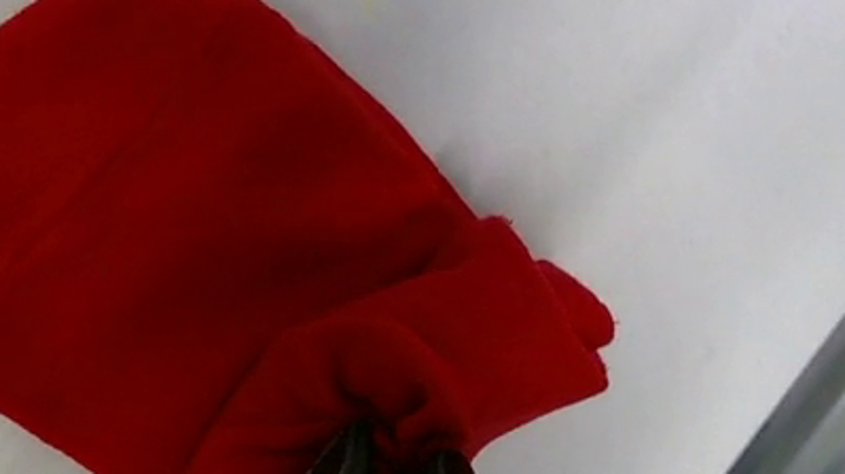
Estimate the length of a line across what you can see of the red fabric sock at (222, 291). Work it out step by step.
Actual size ≈ 8.1 cm
Edges: (74, 456), (384, 111)
Size in pixels = sqrt((384 - 74)^2 + (456 - 111)^2) = 464 px
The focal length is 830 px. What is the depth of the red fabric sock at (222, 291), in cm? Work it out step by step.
Depth = focal length * actual size / size in pixels = 830 * 8.1 / 464 = 14.5 cm
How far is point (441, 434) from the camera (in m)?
0.136
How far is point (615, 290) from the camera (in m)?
0.190
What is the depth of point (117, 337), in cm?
14.0
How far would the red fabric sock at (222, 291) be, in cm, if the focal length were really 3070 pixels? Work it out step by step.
Depth = focal length * actual size / size in pixels = 3070 * 8.1 / 464 = 53.6 cm
